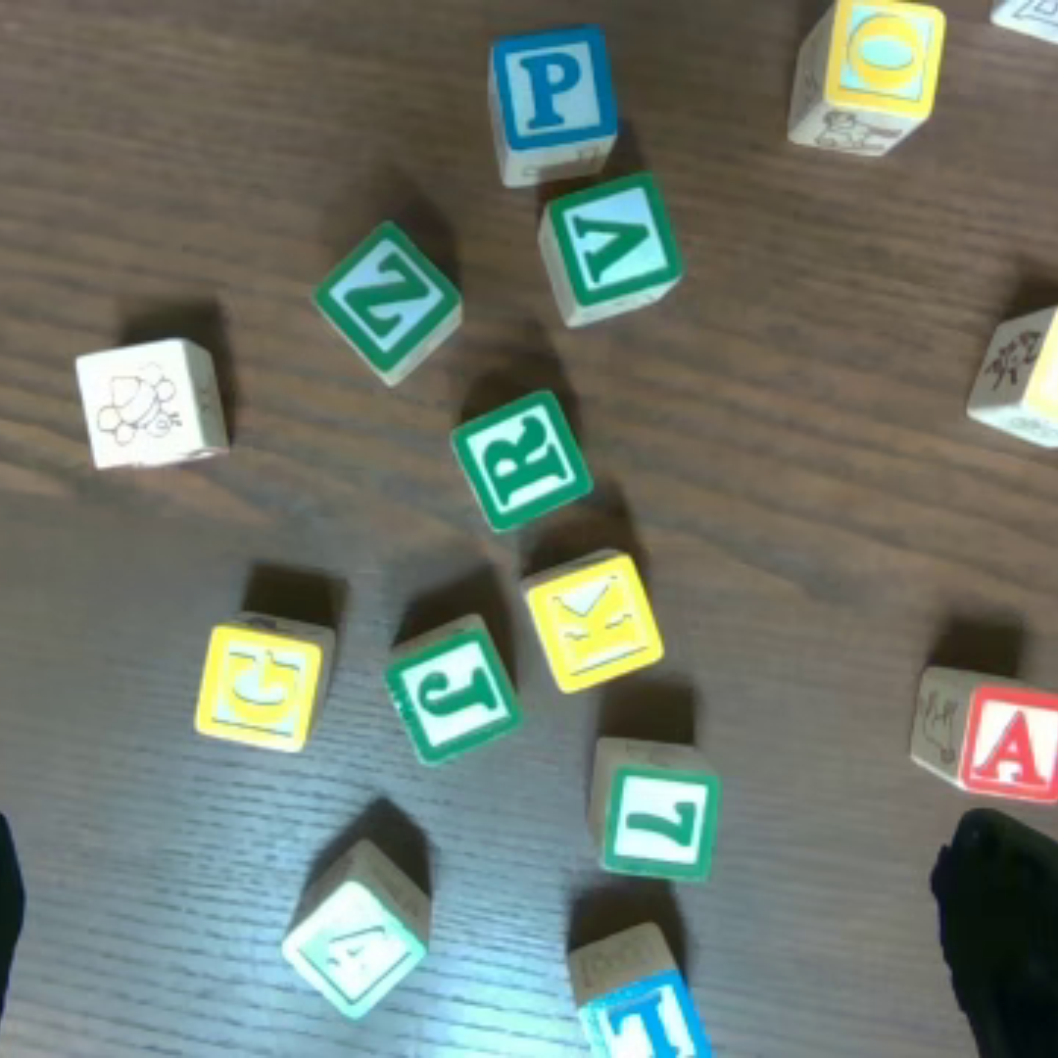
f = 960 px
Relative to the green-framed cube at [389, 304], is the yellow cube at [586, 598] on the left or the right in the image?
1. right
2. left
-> 1
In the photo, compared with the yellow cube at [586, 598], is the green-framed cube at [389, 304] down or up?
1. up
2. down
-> 1
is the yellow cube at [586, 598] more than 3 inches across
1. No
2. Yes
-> 1
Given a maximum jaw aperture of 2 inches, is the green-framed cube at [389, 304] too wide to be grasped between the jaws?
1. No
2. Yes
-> 1
